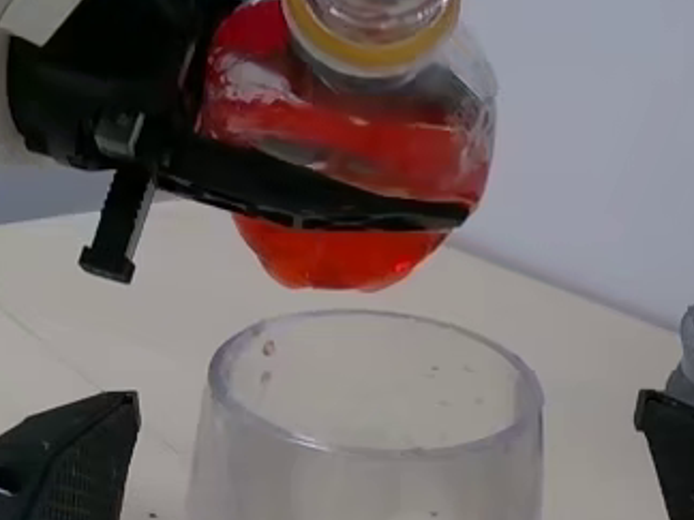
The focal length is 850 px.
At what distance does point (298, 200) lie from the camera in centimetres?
19.1

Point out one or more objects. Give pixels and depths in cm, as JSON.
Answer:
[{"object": "red drink", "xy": [352, 257], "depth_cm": 20.6}]

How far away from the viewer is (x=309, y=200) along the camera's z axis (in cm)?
19.1

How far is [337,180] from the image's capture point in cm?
18.7

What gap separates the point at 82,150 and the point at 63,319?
0.400 meters

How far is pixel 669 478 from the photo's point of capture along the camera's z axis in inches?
3.79

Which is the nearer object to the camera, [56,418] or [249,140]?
[56,418]

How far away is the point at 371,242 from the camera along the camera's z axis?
202 millimetres

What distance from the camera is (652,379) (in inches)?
22.65

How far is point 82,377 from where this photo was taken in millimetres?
498

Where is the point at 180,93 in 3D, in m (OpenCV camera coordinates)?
(-0.037, -0.037, 0.190)

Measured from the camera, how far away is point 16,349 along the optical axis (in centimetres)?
52.4

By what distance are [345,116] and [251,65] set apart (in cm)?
2.3

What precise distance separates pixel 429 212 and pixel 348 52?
43 millimetres

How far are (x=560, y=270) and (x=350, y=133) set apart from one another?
0.573 metres

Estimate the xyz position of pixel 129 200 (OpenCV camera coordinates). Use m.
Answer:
(-0.052, -0.014, 0.201)
